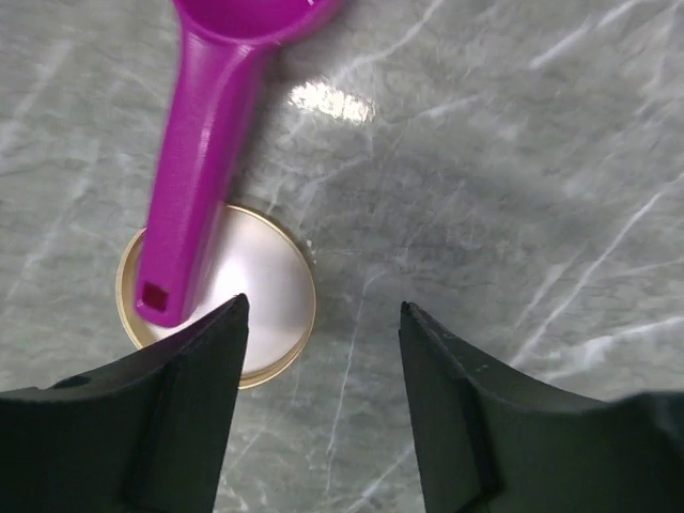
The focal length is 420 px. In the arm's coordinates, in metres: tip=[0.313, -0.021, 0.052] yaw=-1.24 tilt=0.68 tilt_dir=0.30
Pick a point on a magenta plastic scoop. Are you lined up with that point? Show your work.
Magenta plastic scoop: at (229, 36)
Spot straight below the gripper: (326, 280)
Offset right in the picture ≈ -0.028 m
Offset up in the picture ≈ 0.087 m
Picture right, in the arm's axes = (cos(yaw), sin(yaw)) = (cos(-1.24), sin(-1.24)) = (0.325, -0.946)
Picture up, in the arm's axes = (-sin(yaw), cos(yaw)) = (0.946, 0.325)
Move = offset right × picture right + offset up × picture up = -0.028 × (0.325, -0.946) + 0.087 × (0.946, 0.325) = (0.073, 0.055) m
New position = tip + move = (0.313, -0.021) + (0.073, 0.055) = (0.386, 0.034) m
Distance to move = √(0.073² + 0.055²) = 0.091 m
Lined up (within 0.02 m)? 0.091 ≥ 0.02, so no
